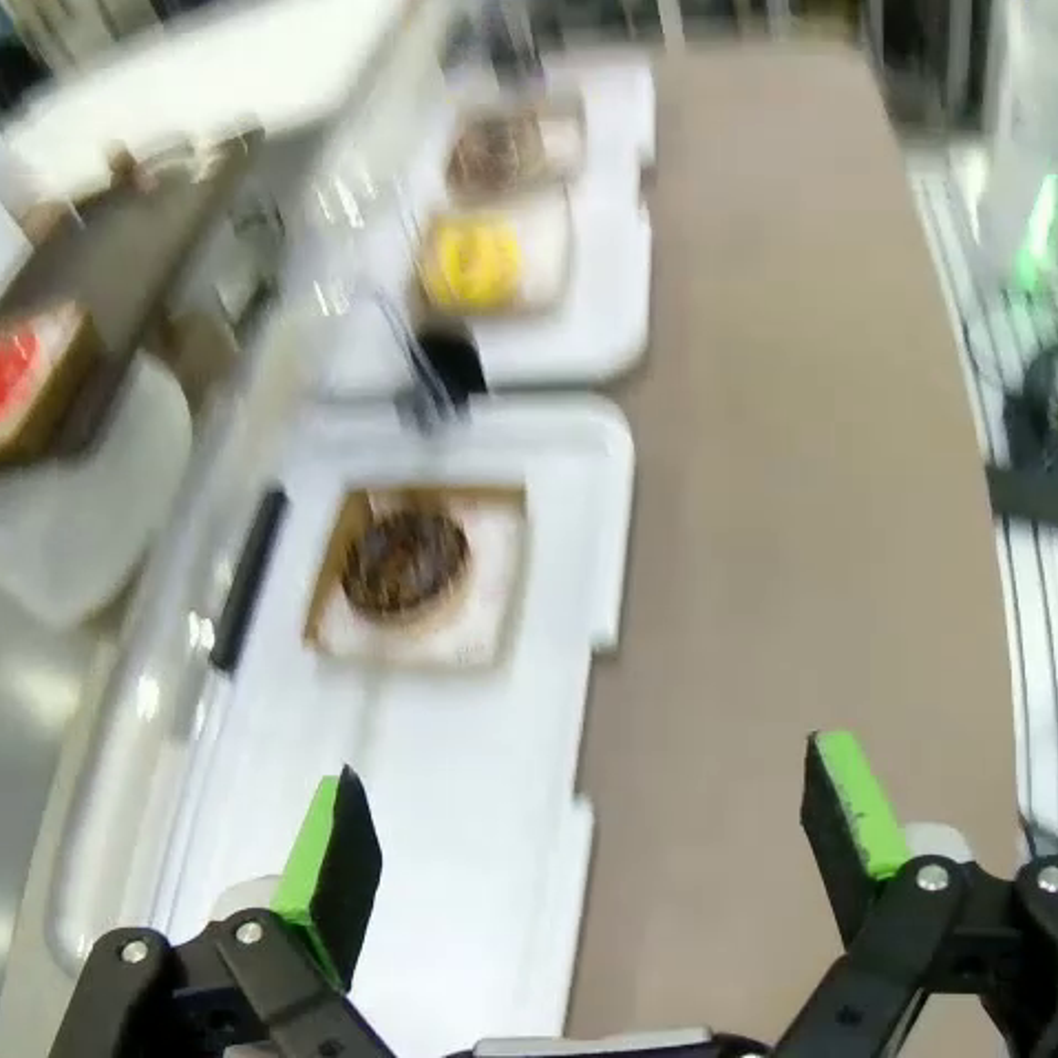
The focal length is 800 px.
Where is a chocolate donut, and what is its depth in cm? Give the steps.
Pixel: (400, 559)
Opposite edges: (350, 600), (460, 526)
Size in pixels = sqrt((460 - 350)**2 + (600 - 526)**2) = 133 px
True size ~ 9.0 cm
Distance from the camera = focal length * true size / size in pixels = 800 * 9.0 / 133 = 54.1 cm
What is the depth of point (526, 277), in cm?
67.9
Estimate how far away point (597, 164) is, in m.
0.747
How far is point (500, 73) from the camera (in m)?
0.804
